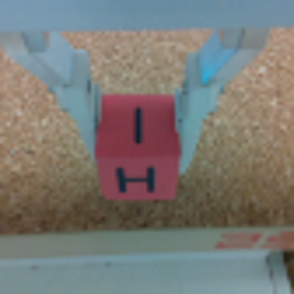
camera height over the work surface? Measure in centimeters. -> 19.4
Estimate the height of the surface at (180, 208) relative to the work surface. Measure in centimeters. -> 0.0
